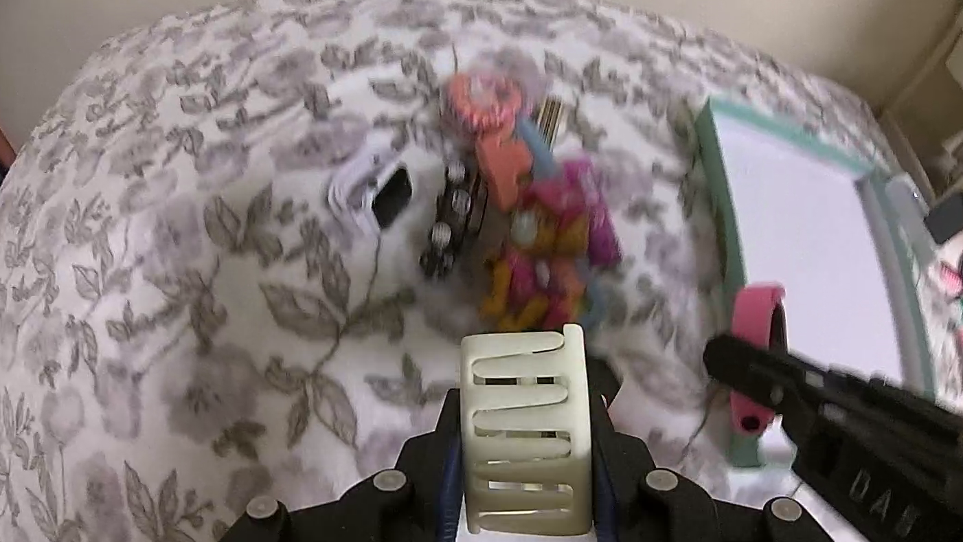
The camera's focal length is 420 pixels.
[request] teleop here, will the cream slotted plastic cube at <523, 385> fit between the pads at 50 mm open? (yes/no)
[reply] yes
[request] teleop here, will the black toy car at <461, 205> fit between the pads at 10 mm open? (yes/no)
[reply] no
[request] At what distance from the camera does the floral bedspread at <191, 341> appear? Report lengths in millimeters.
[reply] The depth is 202 mm.
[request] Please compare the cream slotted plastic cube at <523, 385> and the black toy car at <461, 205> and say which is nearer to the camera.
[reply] The cream slotted plastic cube is in front.
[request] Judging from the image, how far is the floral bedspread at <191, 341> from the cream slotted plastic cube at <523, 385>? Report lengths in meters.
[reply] roughly 0.229 m
